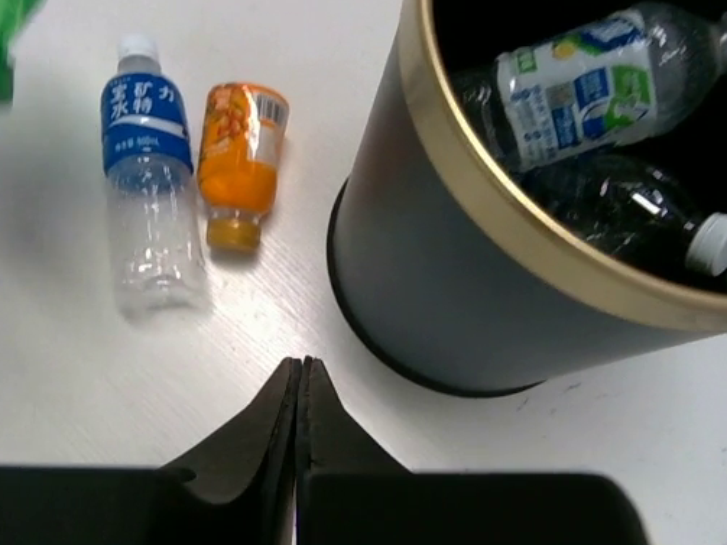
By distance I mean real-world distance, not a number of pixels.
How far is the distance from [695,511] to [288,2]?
0.539 m

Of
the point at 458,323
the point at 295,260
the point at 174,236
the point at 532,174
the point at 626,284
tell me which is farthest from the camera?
the point at 295,260

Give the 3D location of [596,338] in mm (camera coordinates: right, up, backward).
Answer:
(98, -28, -244)

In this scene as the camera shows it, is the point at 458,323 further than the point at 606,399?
No

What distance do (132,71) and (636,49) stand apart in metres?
0.334

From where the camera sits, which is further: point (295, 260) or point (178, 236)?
point (295, 260)

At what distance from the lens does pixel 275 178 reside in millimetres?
420

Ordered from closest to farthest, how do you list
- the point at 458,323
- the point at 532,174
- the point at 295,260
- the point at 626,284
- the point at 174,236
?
the point at 626,284, the point at 458,323, the point at 532,174, the point at 174,236, the point at 295,260

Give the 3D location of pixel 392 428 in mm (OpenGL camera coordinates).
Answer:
(21, -117, -420)

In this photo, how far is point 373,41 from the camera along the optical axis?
516 mm

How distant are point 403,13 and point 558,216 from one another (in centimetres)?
18.0

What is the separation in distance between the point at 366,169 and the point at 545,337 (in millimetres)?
128

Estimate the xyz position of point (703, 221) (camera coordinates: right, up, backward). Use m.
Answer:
(0.184, 0.027, -0.319)

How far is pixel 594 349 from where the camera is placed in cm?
25.8

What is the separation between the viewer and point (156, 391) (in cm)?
40.1

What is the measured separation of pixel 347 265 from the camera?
1.298 feet

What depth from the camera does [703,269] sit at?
0.315 m

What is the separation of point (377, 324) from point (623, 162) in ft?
0.591

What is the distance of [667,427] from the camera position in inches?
17.87

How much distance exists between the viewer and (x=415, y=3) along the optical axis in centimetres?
21.2

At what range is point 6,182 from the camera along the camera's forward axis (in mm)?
429

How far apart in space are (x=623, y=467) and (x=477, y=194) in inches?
13.22

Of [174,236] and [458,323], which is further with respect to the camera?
[174,236]
